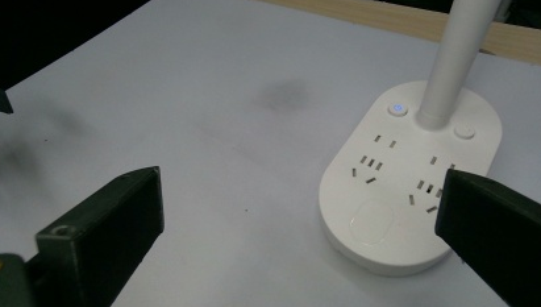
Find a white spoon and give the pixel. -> white spoon not visible
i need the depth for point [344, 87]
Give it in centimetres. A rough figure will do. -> 32
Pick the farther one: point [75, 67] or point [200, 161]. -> point [75, 67]
